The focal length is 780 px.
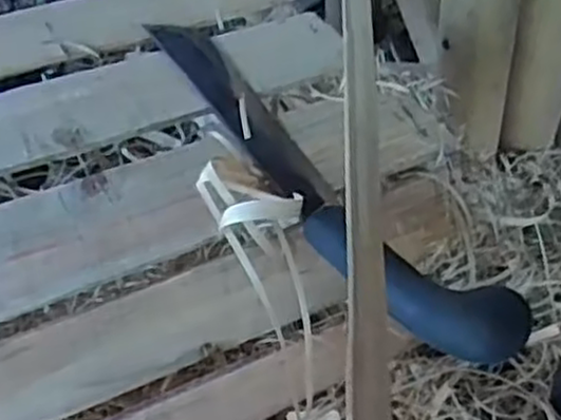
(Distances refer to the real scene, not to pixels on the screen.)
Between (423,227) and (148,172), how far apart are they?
203 millimetres

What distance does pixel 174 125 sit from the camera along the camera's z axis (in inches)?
21.94

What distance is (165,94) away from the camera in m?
0.58

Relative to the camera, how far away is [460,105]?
2.821 ft

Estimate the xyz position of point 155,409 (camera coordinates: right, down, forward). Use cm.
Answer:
(-8.9, 14.3, 55.5)

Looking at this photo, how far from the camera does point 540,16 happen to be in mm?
847

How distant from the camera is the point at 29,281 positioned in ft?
1.52

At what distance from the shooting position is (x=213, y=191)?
0.48 meters

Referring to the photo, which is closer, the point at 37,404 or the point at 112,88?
the point at 37,404

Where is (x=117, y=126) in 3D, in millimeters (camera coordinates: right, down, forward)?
(-118, -61, 561)

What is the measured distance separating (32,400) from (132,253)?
0.375 feet

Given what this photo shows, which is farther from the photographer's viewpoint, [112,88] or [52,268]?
[112,88]

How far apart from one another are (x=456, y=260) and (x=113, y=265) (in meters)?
0.26

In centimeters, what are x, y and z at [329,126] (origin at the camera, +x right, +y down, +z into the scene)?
(3.5, -6.0, 55.9)

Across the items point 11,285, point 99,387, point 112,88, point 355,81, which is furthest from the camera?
point 112,88

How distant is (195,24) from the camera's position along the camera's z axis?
0.67 metres

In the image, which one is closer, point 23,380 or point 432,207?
point 23,380

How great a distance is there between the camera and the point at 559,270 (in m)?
0.75

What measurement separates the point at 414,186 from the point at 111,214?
20.8cm

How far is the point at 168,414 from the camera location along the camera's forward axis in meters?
0.56

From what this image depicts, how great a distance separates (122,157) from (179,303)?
11.2cm

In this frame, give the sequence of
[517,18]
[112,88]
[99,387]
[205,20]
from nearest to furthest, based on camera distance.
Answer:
[99,387], [112,88], [205,20], [517,18]
